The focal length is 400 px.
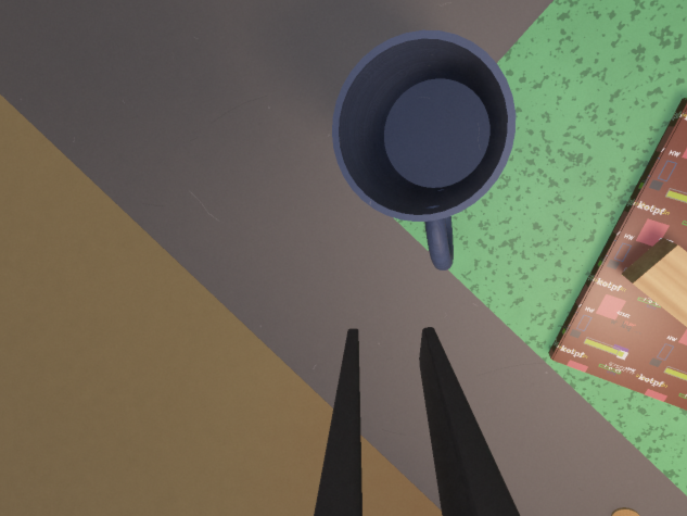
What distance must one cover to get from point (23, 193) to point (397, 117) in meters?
1.545

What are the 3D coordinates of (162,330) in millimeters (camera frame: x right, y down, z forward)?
(-602, 242, 1359)

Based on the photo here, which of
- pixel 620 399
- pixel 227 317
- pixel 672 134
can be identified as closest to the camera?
pixel 672 134

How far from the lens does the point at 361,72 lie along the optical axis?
6.60 inches

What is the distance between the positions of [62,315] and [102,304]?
0.646ft

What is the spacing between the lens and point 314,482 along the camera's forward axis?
1361 millimetres

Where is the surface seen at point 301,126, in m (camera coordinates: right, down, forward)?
(-0.031, -0.096, 0.294)

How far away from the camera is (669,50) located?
22.2 cm

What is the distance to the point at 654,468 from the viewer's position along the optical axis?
290 mm

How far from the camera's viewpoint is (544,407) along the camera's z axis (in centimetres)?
30.1

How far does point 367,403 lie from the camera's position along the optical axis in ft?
1.130

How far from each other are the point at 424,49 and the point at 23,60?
0.356 metres

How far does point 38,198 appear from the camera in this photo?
1.347 meters

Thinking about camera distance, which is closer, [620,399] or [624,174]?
[624,174]

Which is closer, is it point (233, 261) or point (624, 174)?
point (624, 174)

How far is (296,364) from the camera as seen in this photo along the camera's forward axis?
1.160 feet

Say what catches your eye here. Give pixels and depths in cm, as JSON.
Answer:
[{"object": "mug", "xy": [424, 130], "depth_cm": 26.7}]

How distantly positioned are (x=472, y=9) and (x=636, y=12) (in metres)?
0.091
